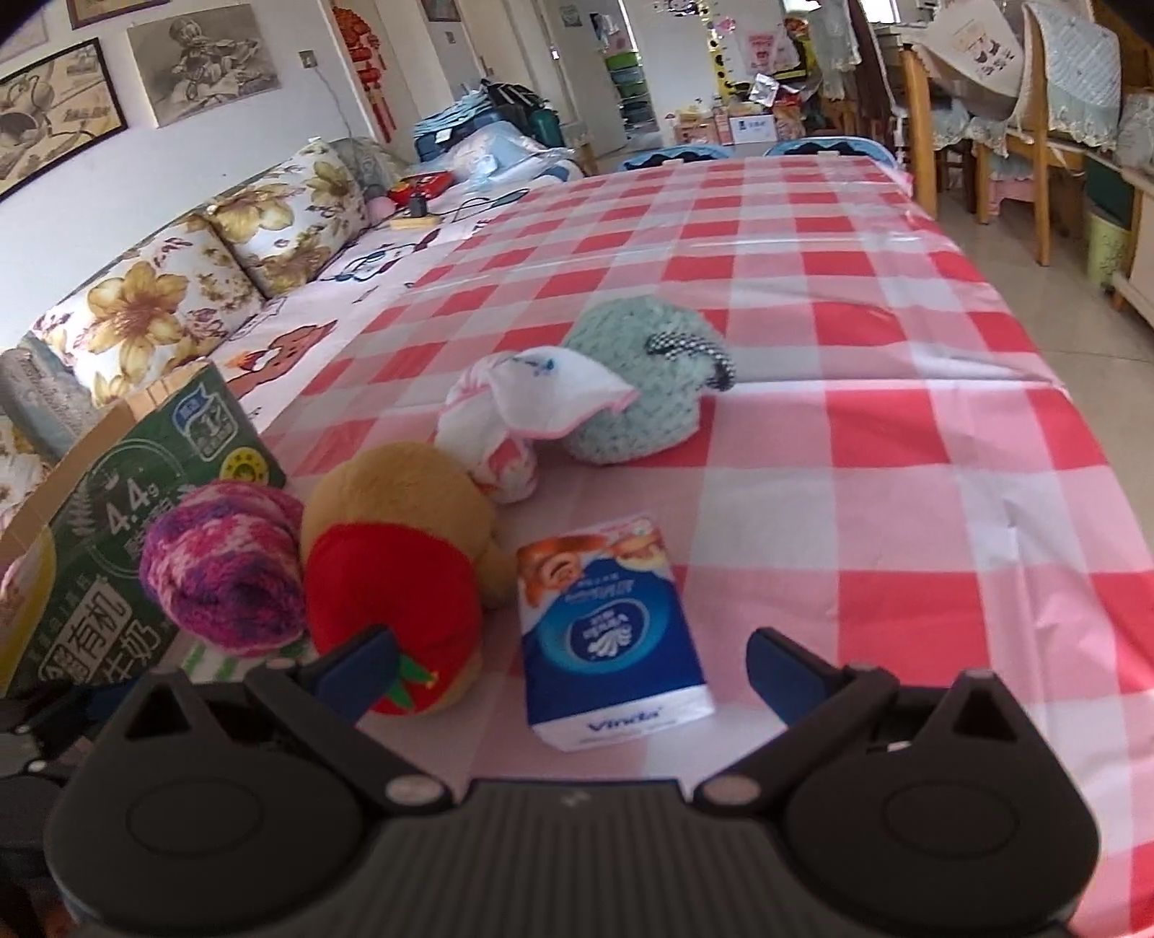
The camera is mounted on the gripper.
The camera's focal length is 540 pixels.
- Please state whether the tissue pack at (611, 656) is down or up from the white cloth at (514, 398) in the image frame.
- down
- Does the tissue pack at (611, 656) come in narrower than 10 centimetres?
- yes
